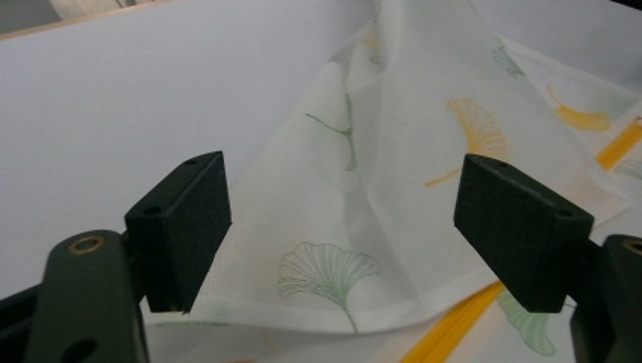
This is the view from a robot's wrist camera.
the cloth at (394, 197) range from camera (inches) = 8
the surface at (174, 67) range from camera (inches) = 11
the surface at (562, 53) range from camera (inches) = 13
the surface at (177, 106) range from camera (inches) = 10
the surface at (557, 103) range from camera (inches) = 10
